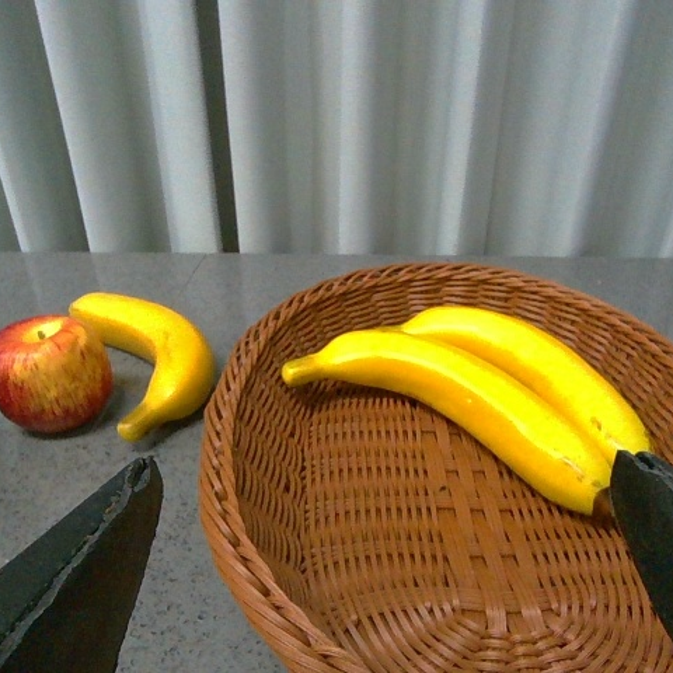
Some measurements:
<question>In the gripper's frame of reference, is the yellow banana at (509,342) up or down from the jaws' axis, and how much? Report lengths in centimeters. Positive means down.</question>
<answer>11.1</answer>
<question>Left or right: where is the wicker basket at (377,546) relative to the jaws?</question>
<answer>right</answer>
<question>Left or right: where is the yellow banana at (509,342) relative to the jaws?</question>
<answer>right</answer>
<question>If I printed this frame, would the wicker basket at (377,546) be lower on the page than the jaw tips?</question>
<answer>yes</answer>
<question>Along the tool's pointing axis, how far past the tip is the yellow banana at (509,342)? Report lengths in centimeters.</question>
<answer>23.7</answer>
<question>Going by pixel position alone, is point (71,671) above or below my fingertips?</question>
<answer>below</answer>
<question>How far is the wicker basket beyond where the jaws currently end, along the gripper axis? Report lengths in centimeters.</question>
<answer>10.9</answer>
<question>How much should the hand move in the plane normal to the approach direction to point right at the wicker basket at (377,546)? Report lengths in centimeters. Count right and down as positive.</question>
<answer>[1.7, 15.1]</answer>
